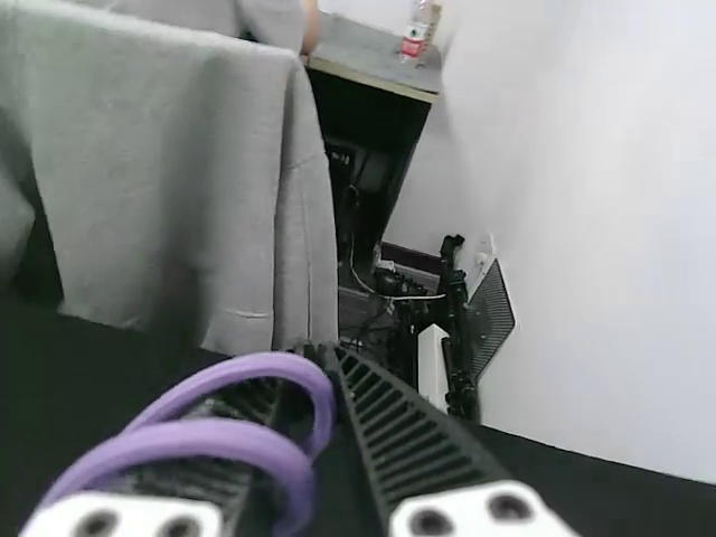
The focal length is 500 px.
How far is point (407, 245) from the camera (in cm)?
187.8
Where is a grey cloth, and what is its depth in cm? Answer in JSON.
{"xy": [172, 142], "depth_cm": 56.4}
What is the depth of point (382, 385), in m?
0.11
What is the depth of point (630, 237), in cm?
86.9
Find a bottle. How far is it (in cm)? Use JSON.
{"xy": [414, 39], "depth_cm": 150.7}
